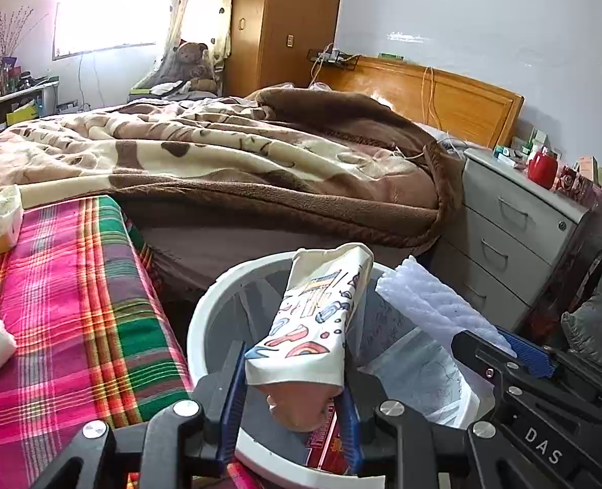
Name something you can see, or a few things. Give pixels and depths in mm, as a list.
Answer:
- plaid cloth [79, 305]: 220 mm
- crumpled patterned paper cup [310, 320]: 110 mm
- white trash bin [211, 310]: 237 mm

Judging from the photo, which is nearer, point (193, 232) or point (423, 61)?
point (193, 232)

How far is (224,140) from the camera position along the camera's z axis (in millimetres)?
735

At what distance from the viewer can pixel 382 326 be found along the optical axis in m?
0.338

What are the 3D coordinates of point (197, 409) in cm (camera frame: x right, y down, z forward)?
(-2.7, 4.3, 7.0)

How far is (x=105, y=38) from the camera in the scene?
67.94 inches

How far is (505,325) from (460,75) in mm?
1036

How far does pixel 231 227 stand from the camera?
1.754 feet

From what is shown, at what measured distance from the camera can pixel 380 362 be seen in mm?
342

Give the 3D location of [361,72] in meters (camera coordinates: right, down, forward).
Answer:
(0.362, -1.015, 1.617)

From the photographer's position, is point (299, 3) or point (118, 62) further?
point (118, 62)

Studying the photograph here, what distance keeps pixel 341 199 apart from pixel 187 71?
217.9 cm

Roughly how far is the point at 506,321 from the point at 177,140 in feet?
3.494

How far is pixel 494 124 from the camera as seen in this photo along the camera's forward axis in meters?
1.002

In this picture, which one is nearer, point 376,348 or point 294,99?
point 376,348

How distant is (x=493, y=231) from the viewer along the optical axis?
778 millimetres

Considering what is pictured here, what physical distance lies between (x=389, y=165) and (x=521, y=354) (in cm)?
75.6

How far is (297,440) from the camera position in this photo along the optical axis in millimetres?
285
